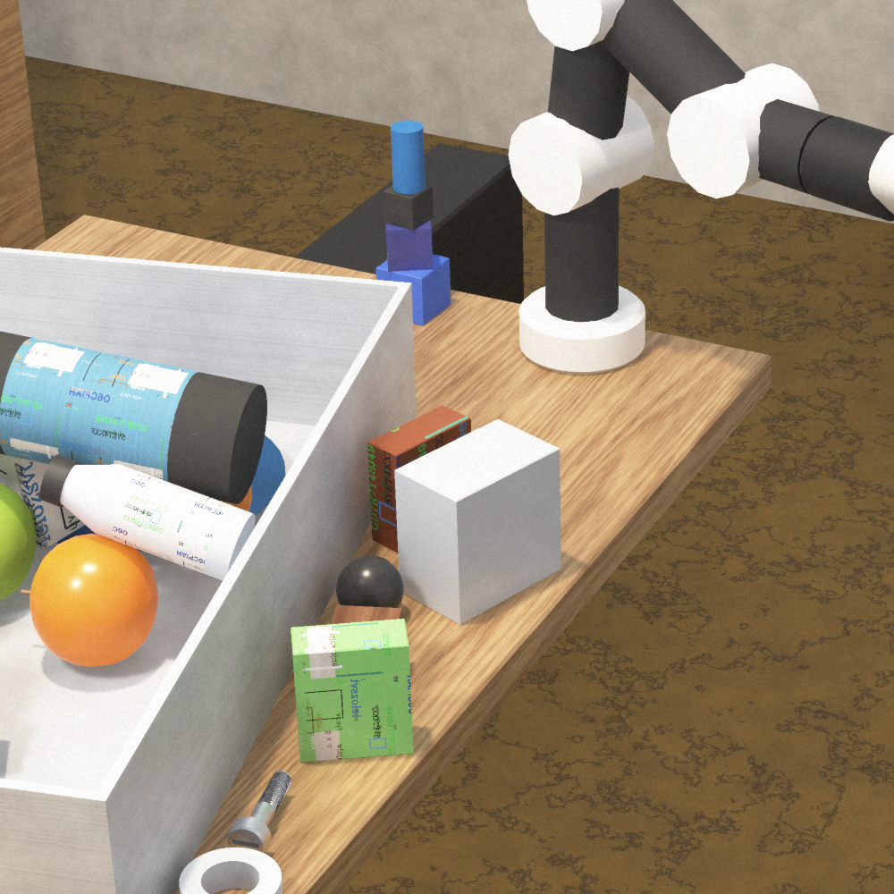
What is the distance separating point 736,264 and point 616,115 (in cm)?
230.0

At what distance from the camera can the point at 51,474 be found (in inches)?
64.52

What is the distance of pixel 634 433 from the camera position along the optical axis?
191.1cm

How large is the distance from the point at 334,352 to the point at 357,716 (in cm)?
39.6

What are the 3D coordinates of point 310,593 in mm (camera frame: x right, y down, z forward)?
(-85, 91, 1687)

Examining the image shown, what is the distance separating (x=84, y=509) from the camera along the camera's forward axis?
1.633 m

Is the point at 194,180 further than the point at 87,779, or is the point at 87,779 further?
the point at 194,180

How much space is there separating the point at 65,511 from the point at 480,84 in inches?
114.25

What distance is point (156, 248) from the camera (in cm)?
220.0

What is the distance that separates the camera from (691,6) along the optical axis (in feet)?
14.112

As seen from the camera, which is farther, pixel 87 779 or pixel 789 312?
pixel 789 312

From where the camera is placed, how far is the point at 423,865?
9.570 ft

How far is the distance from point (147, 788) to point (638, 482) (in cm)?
54.4

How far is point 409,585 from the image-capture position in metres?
1.727

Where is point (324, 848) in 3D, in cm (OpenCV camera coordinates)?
(-6.8, 22.5, 150.9)

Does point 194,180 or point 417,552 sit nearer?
point 417,552

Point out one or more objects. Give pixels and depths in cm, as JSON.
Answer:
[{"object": "ball", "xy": [370, 583], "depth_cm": 168.2}, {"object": "cylinder", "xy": [408, 156], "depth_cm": 201.6}]

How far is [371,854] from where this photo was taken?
60.89 inches
